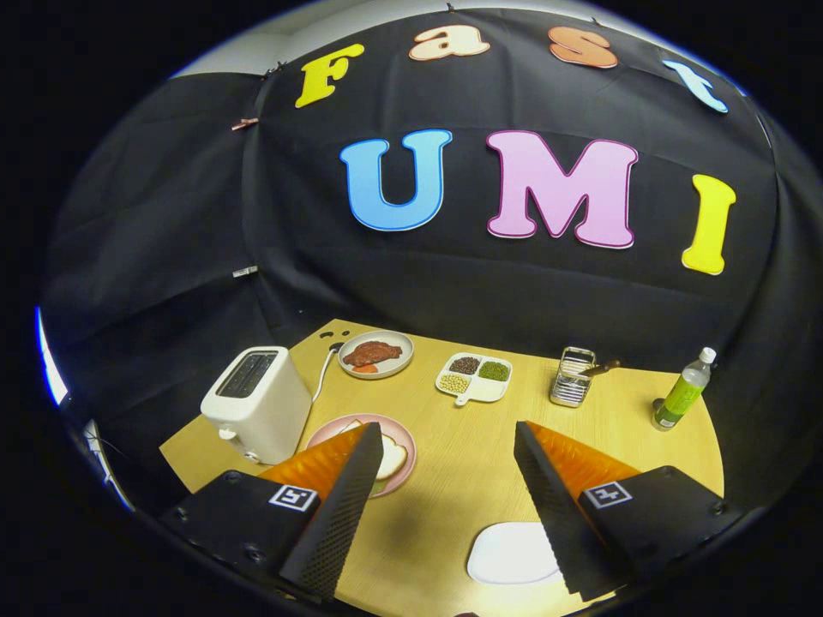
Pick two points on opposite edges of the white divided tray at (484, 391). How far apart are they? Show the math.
Real size ~ 15.7 cm
Edges: (438, 373), (507, 388)
Apparent size = sqrt((507 - 438)**2 + (388 - 373)**2) = 71 px
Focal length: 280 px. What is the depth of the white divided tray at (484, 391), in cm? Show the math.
Distance from the camera = focal length * real size / apparent size = 280 * 15.7 / 71 = 61.9 cm
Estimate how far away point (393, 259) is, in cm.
75.5
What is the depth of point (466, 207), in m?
0.62
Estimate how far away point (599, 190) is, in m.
0.49
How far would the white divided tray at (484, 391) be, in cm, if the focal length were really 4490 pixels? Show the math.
Distance from the camera = focal length * real size / apparent size = 4490 * 15.7 / 71 = 992.9 cm
